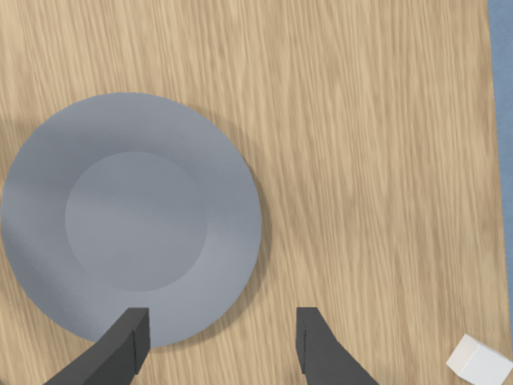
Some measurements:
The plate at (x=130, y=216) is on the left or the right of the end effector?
Left!

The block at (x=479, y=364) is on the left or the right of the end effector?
Right!

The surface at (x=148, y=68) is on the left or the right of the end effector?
Left!

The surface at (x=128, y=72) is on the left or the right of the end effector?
Left!

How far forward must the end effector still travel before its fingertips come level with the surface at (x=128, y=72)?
5.5 in ahead.

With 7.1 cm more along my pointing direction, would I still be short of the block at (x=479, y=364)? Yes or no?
yes

